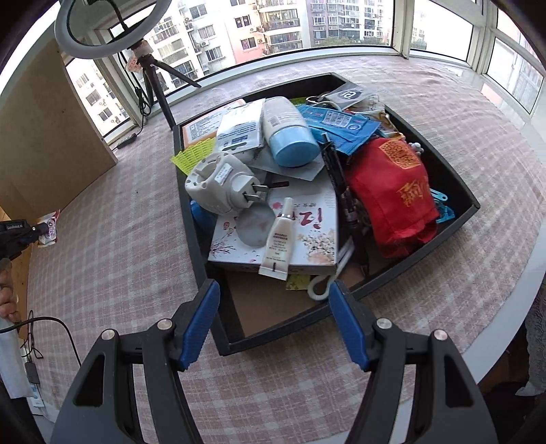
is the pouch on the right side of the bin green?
no, it's red
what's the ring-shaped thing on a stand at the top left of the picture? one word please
light
Which is at less depth: pixel (160,246) or pixel (160,98)?
Pixel (160,246)
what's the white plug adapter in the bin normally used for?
it's for connecting an electrical plug to a power socket.
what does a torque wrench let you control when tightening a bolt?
how much turning force you apply
